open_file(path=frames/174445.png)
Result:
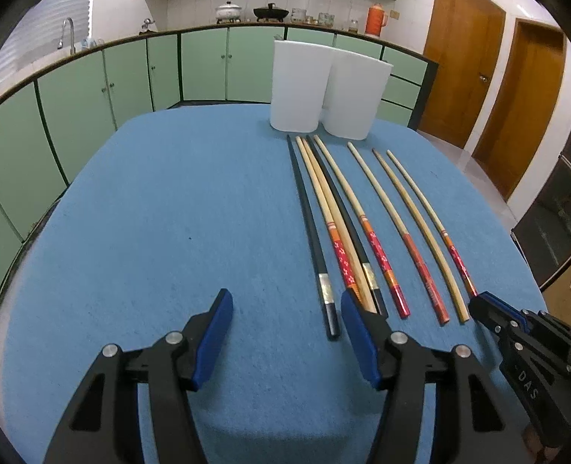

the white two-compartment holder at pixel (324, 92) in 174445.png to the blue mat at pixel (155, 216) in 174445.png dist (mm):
243
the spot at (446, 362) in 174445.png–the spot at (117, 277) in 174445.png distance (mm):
191
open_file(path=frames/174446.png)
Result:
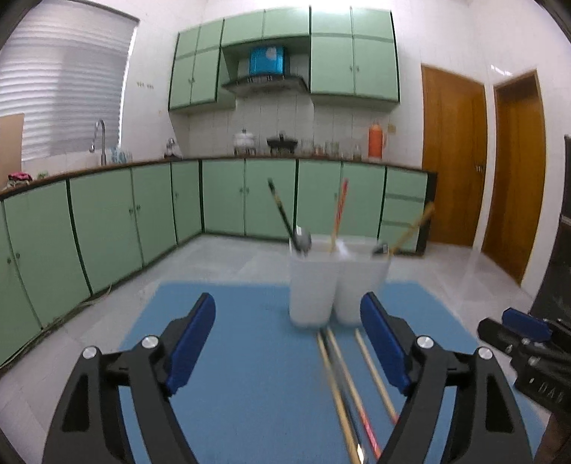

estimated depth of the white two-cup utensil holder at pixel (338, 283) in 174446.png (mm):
330
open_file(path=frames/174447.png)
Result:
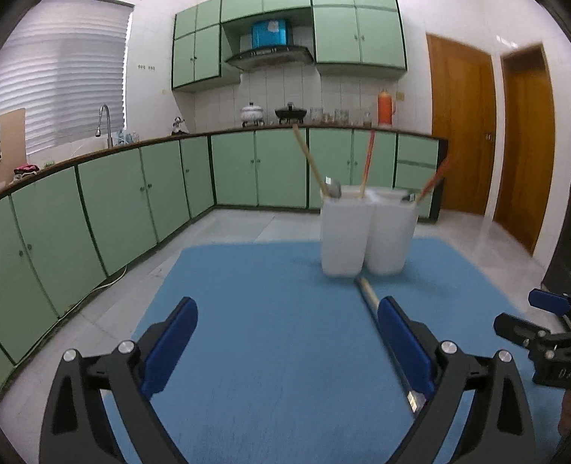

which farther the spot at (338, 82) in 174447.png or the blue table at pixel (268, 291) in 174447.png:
spot at (338, 82) in 174447.png
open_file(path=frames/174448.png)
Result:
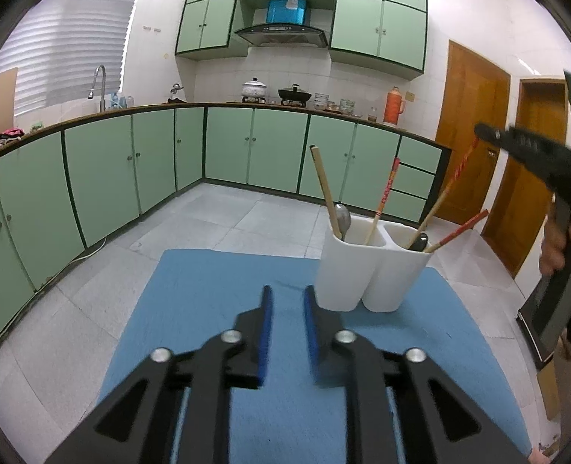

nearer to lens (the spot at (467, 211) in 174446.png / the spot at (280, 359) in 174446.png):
spot at (280, 359) in 174446.png
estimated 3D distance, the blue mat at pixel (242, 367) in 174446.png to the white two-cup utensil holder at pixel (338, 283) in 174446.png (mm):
181
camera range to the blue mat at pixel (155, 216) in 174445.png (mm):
169
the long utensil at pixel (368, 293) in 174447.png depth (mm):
303
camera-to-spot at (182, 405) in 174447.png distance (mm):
158
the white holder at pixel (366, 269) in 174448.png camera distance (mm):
278
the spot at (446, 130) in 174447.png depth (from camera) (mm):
1878
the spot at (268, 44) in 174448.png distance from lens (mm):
1846
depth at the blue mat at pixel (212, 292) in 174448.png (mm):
327
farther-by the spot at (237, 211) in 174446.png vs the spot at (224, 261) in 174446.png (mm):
420
